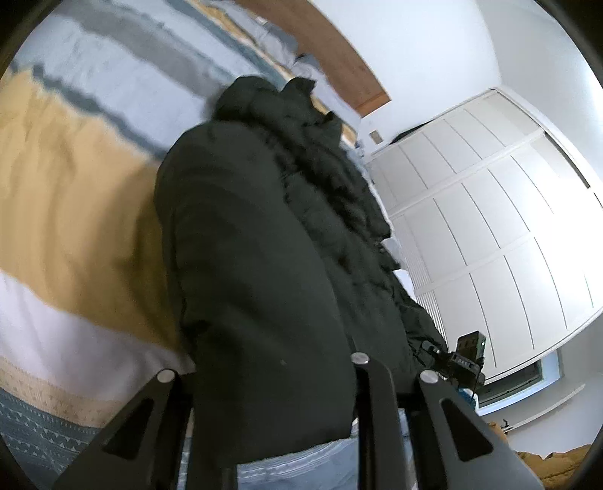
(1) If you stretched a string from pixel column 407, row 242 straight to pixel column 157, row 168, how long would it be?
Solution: about 1.79 m
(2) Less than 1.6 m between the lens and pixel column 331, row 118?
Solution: yep
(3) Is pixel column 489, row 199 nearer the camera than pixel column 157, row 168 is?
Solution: nope
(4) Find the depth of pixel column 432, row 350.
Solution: about 0.37 m
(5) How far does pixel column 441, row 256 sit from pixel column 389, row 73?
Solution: about 1.54 m
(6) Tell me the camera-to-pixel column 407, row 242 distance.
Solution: about 1.68 m
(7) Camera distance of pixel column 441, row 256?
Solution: about 1.45 m
